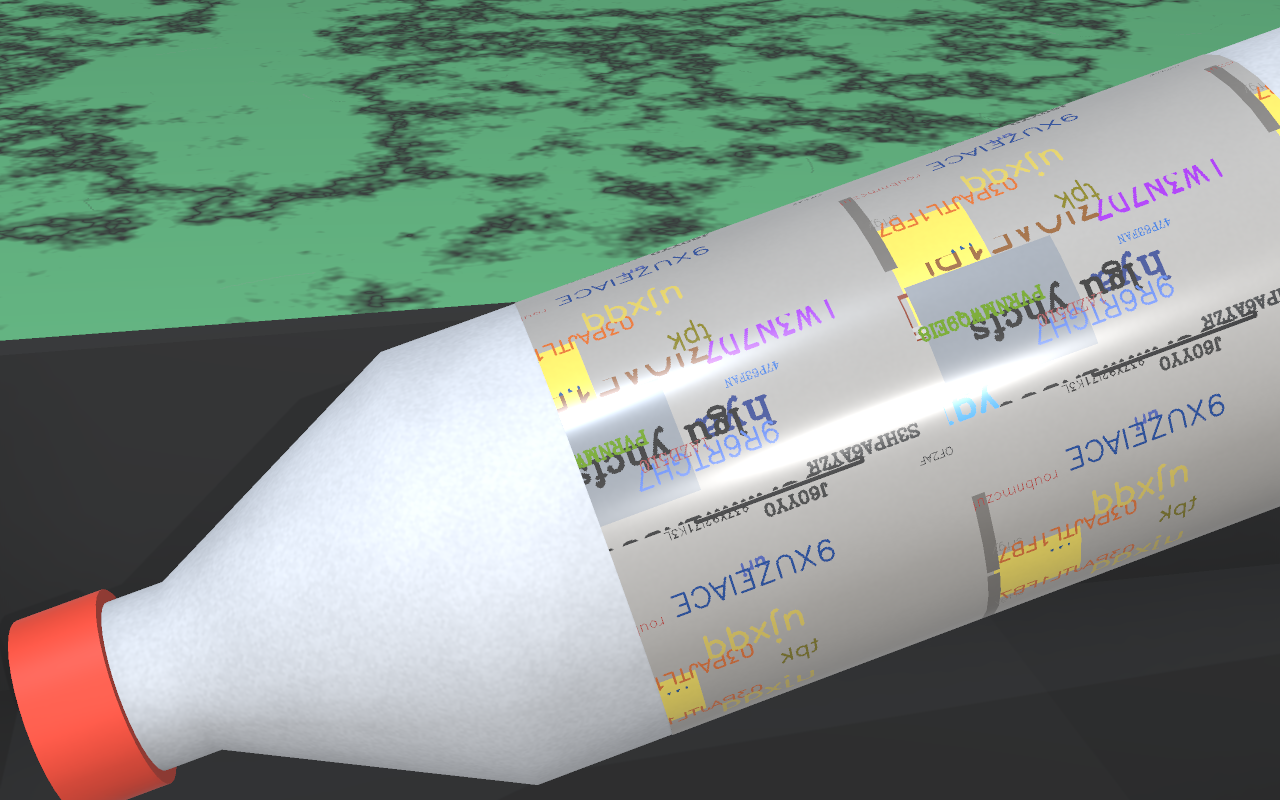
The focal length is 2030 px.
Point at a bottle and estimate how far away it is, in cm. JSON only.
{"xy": [727, 463], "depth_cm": 26.7}
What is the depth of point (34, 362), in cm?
38.6
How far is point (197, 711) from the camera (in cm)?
28.4
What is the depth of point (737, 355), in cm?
27.1
